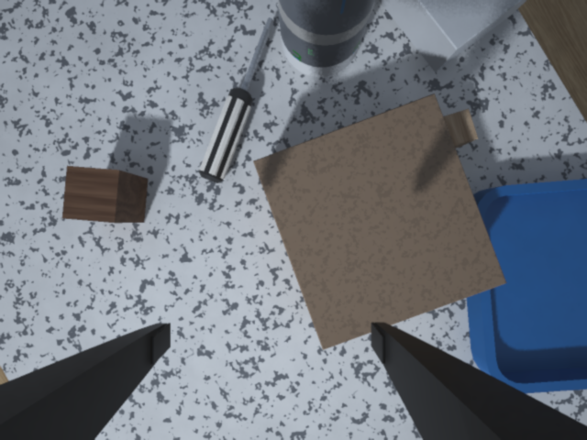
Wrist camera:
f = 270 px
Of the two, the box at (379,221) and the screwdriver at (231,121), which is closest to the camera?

the box

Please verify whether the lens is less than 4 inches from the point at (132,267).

nope

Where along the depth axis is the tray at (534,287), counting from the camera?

approx. 9.2 inches

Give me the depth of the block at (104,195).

approx. 8.0 inches

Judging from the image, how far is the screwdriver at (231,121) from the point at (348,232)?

approx. 5.0 inches

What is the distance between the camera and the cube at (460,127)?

approx. 8.4 inches

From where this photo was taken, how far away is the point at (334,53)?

approx. 8.2 inches

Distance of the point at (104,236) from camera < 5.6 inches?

nope

